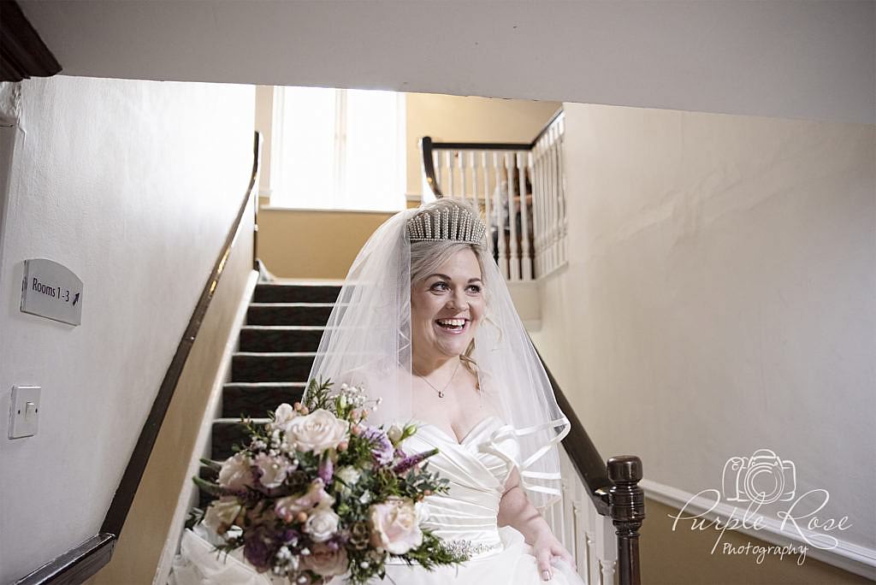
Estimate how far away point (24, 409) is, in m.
1.454
